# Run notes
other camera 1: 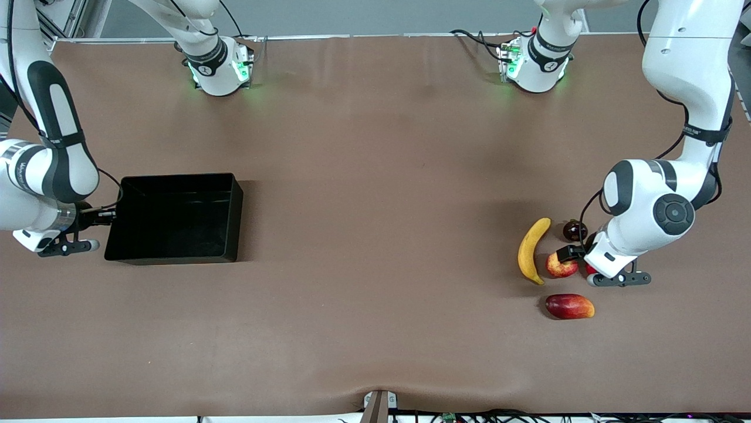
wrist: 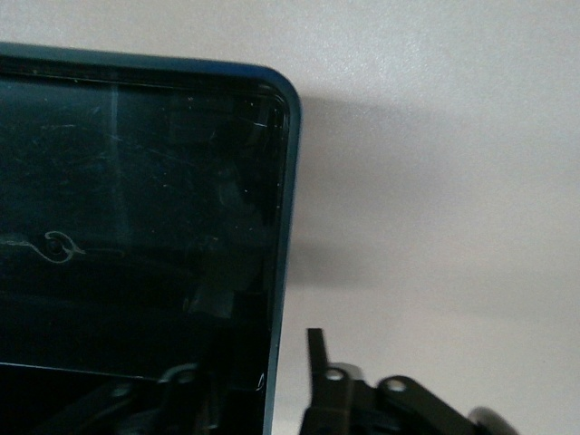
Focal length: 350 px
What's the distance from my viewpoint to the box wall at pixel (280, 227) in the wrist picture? 5.4 inches
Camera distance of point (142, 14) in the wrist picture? 7.6 inches
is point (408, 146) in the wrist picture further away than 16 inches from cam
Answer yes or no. no
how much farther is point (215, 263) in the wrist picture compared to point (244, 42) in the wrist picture 1.7 inches
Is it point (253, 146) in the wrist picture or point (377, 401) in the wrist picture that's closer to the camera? point (377, 401) in the wrist picture
